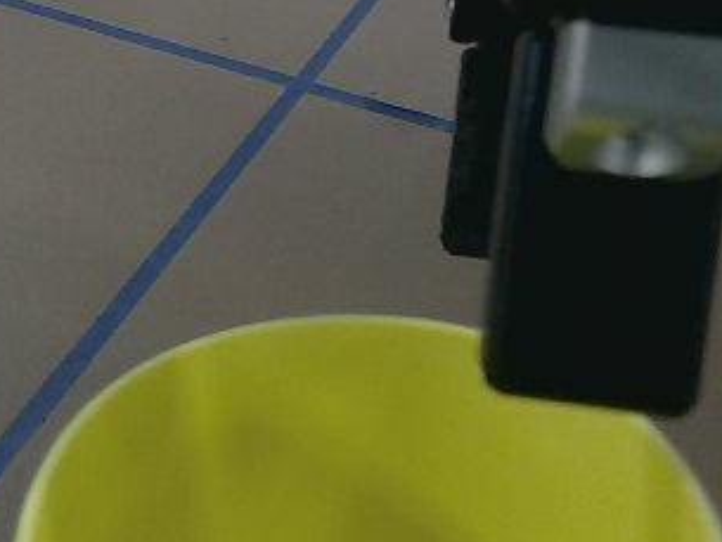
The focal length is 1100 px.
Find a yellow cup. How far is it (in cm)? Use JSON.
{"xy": [299, 500], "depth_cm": 14.3}
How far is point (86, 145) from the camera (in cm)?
54.1
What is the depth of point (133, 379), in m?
0.131
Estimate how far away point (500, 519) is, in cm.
13.6
